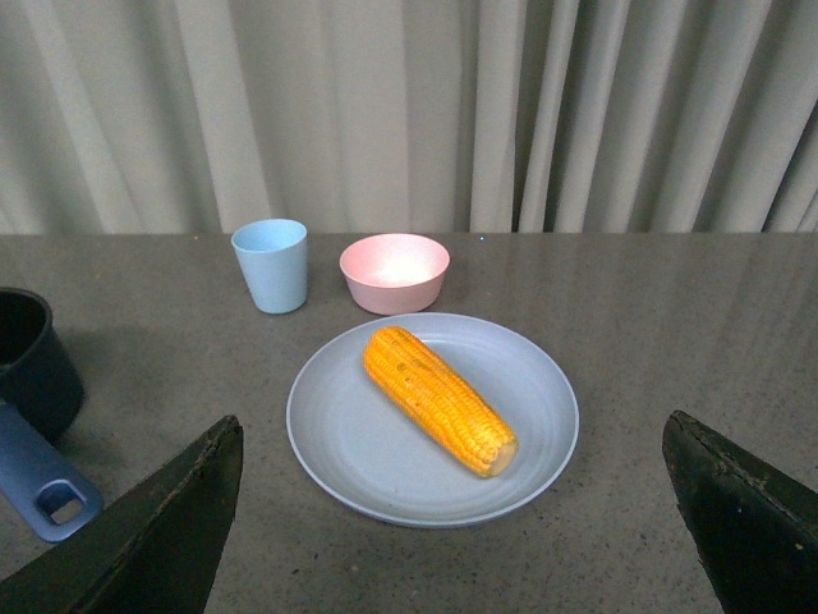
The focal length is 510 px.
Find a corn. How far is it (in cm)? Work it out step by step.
Location: (416, 377)
Opposite edges: (418, 424), (461, 377)
Size in the image = √((461 - 418)² + (424 - 377)²) = 64 px
Physical size ≈ 4.7 cm
Distance from the camera = focal length · physical size / size in the image = 510 · 4.7 / 64 = 37.5 cm
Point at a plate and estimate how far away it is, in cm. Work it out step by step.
Location: (355, 444)
Opposite edges: (286, 420), (578, 420)
Size in the image = 578 - 286 = 292 px
Physical size ≈ 21.5 cm
Distance from the camera = focal length · physical size / size in the image = 510 · 21.5 / 292 = 37.6 cm
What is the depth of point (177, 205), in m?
0.71
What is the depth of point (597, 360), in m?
0.48
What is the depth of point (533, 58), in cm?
59.3
